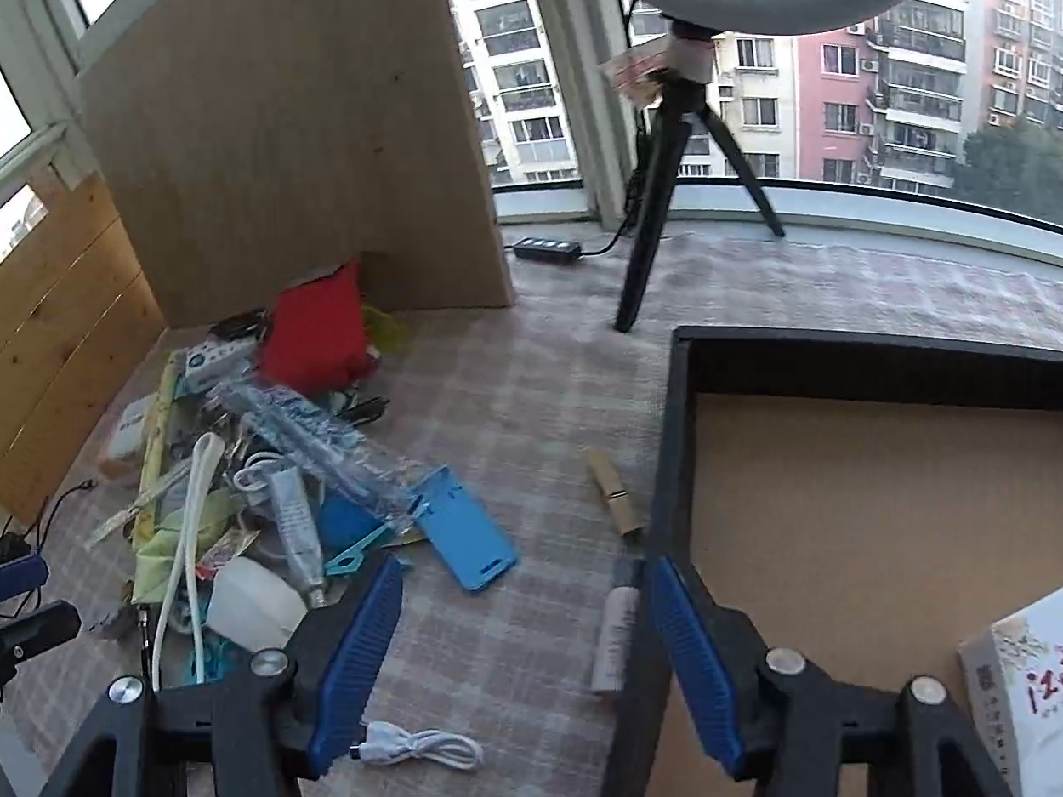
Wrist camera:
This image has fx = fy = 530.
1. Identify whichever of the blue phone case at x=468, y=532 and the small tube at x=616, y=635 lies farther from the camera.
The blue phone case lies farther out.
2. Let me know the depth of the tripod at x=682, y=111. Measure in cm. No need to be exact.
The depth is 29 cm.
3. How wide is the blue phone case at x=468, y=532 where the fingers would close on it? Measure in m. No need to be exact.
0.04 m wide.
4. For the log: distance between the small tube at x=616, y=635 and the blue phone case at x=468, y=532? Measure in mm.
The distance is about 108 mm.
